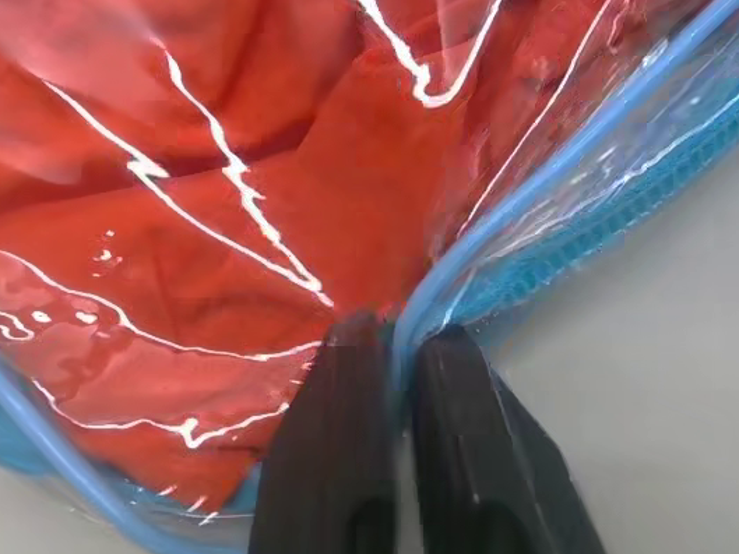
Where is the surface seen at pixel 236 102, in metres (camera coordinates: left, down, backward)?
(0.031, -0.041, -0.129)

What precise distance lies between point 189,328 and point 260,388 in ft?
0.07

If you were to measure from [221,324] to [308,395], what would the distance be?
4.5 centimetres

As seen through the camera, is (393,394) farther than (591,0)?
No

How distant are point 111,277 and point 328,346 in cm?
6.2

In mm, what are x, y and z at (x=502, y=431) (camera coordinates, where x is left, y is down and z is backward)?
(-16, 18, -65)

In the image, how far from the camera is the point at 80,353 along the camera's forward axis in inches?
4.24

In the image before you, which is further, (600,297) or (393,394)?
(600,297)

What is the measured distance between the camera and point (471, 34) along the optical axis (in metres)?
0.11

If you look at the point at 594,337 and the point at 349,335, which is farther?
the point at 594,337

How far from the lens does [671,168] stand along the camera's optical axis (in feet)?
0.33

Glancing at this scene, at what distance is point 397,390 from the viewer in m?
0.08

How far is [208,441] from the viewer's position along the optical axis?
0.318ft

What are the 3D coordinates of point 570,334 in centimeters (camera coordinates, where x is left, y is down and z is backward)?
(-4.0, 1.2, -11.2)

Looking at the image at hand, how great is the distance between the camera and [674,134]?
99 millimetres

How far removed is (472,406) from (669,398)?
5.9 centimetres

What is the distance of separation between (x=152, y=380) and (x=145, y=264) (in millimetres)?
25

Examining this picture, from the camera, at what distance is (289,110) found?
124 mm

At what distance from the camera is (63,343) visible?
109 millimetres

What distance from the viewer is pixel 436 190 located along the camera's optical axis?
0.343 feet
